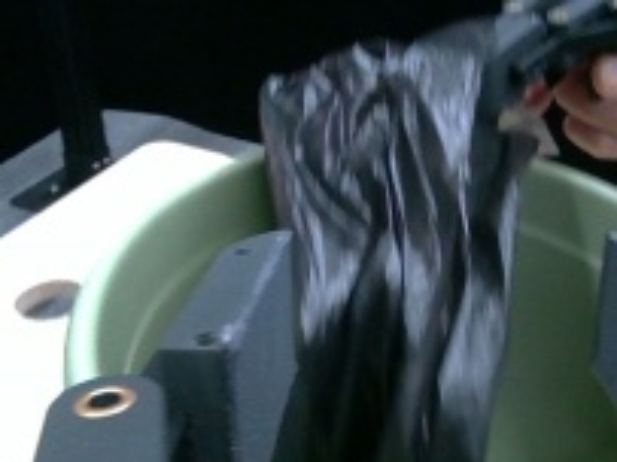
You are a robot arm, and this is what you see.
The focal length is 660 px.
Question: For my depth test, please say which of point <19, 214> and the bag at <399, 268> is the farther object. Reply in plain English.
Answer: Ranking point <19, 214> and the bag at <399, 268> by depth, the farther comes out as point <19, 214>.

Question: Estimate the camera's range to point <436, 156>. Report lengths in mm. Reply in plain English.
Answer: Point <436, 156> sits 207mm from the camera.

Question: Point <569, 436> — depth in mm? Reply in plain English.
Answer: From the viewpoint of this photo, point <569, 436> is 270mm away.

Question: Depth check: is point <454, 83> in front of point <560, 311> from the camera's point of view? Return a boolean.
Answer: True

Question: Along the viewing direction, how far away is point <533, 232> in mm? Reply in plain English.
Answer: From where the picture was taken, point <533, 232> is about 278mm away.

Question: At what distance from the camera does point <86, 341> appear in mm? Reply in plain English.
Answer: Seen from the camera, point <86, 341> lies at a depth of 191mm.

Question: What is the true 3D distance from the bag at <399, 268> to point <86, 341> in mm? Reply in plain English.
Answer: The estimated distance from point <86, 341> to the bag at <399, 268> is 90mm.

